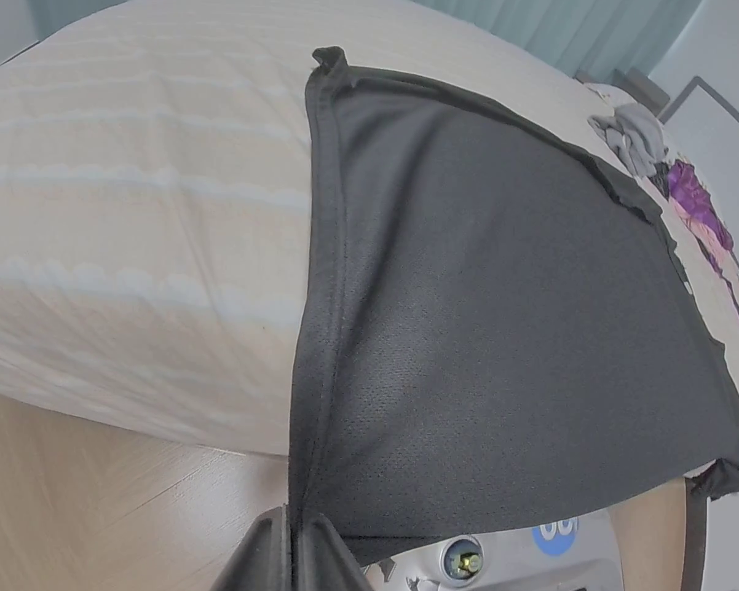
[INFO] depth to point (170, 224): 0.160 m.
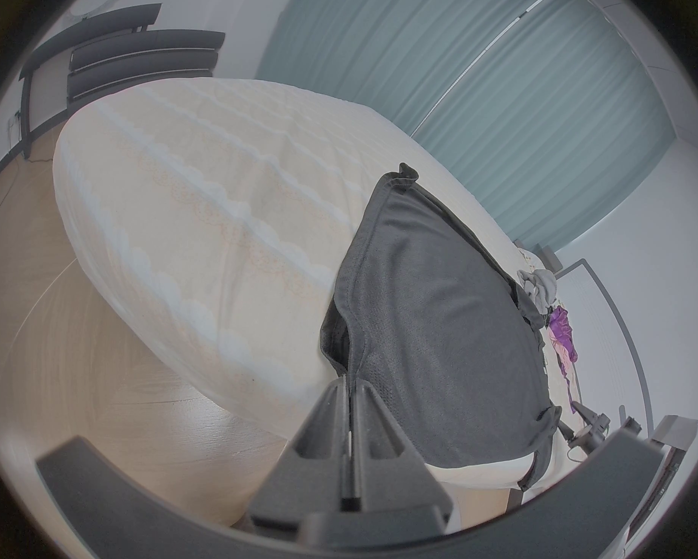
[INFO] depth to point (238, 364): 0.098 m.
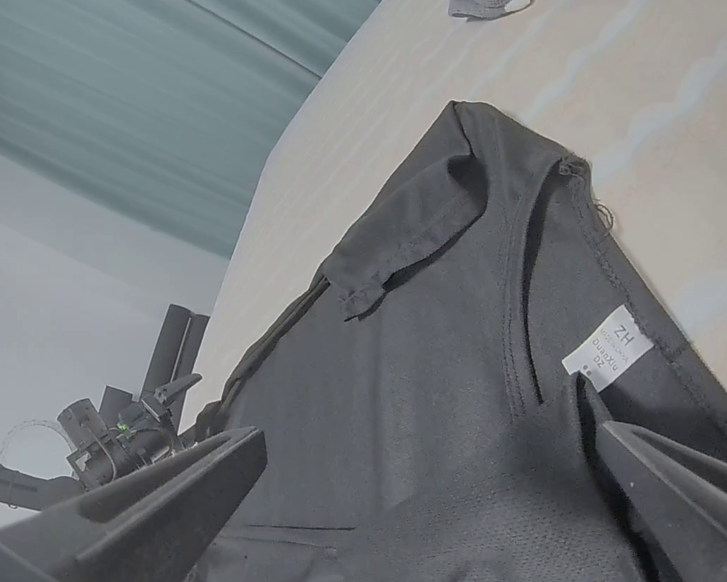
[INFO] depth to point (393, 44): 0.544 m.
